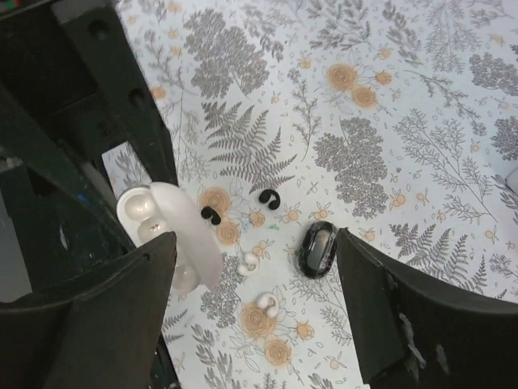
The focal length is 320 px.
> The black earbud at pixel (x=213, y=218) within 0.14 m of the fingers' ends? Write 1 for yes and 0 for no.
0
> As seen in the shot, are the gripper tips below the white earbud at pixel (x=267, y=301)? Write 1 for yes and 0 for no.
0.
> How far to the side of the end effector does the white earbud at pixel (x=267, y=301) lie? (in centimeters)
I'd say 1.0 cm to the right.
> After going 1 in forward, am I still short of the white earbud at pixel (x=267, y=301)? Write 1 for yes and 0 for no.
1
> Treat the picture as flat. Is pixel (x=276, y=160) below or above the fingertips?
In the picture, pixel (x=276, y=160) is above the fingertips.
